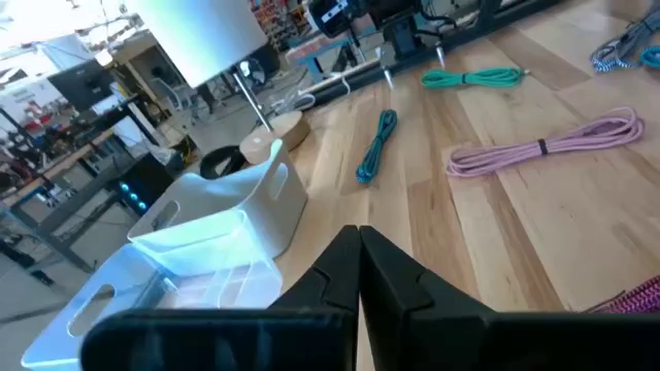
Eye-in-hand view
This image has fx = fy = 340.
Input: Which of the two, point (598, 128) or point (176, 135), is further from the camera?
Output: point (176, 135)
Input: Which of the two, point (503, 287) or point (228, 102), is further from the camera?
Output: point (228, 102)
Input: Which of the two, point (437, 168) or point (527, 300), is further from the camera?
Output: point (437, 168)
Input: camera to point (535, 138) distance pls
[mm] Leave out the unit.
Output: 332
